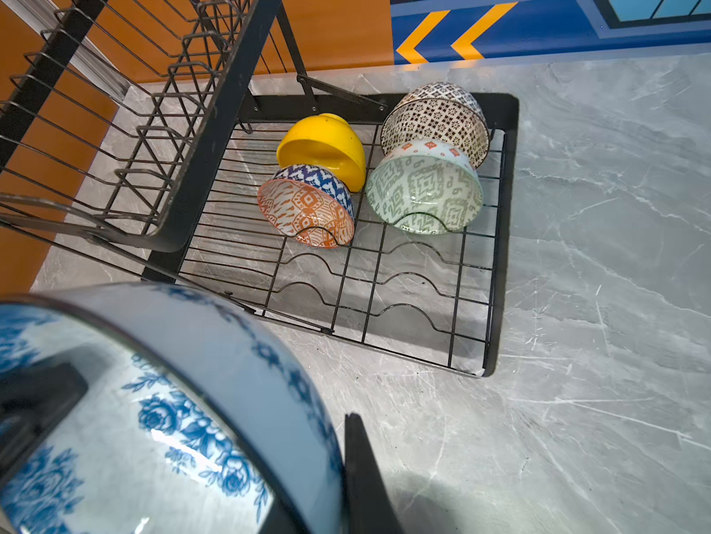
Question: Camera distance of the dish rack at [503, 208]? Tell me briefly.
Answer: Looks like 31.4 cm.

Question: Camera distance of the surface at [652, 94]? Tell me briefly.
Answer: Looks like 37.8 cm.

Question: Camera distance of the surface at [463, 425]? Tell me briefly.
Answer: Looks like 31.3 cm.

Question: Camera distance of the surface at [0, 50]? Tell me briefly.
Answer: Looks like 44.8 cm.

Question: Camera distance of the surface at [656, 173]? Tell me briefly.
Answer: Looks like 35.0 cm.

Question: Camera distance of the surface at [134, 493]? Tell me briefly.
Answer: Looks like 10.9 cm.

Question: Could you estimate how far the surface at [538, 314] is from the camera? Tell me briefly.
Answer: Close to 33.0 cm.

